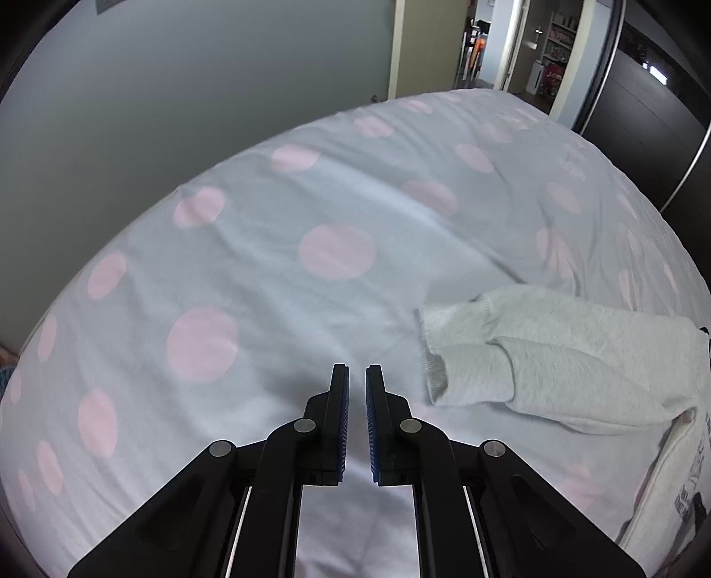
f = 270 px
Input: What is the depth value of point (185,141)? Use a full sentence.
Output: The depth of point (185,141) is 754 millimetres.
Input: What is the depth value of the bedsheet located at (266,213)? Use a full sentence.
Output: The depth of the bedsheet located at (266,213) is 272 millimetres.
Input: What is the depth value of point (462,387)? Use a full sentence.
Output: The depth of point (462,387) is 167 millimetres.
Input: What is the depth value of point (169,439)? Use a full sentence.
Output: The depth of point (169,439) is 158 millimetres.
